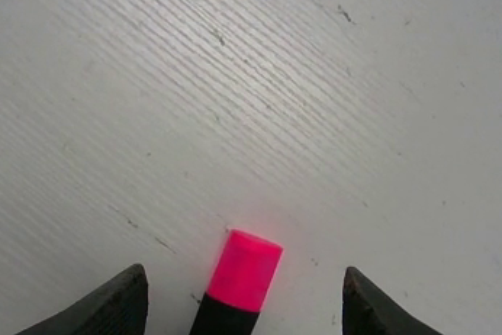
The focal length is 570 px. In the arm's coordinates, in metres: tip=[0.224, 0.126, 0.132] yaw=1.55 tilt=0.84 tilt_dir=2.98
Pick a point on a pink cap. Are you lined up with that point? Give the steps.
Pink cap: pixel (244, 271)
Going straight down, the gripper lands at: (214, 236)
Gap right in the picture ≈ 0.013 m
Gap up in the picture ≈ -0.016 m
Picture right, in the arm's axes = (cos(yaw), sin(yaw)) = (cos(1.55), sin(1.55)) = (0.021, 1.000)
Picture up, in the arm's axes = (-sin(yaw), cos(yaw)) = (-1.000, 0.021)
Move = gap right · picture right + gap up · picture up = 0.013 · (0.021, 1.000) + (-0.016) · (-1.000, 0.021) = (0.016, 0.013) m
Target = tip + move = (0.224, 0.126) + (0.016, 0.013) = (0.240, 0.139) m
Length of the move = √(0.016² + 0.013²) = 0.021 m
Lined up (within 0.02 m)? 0.021 ≥ 0.02, so no
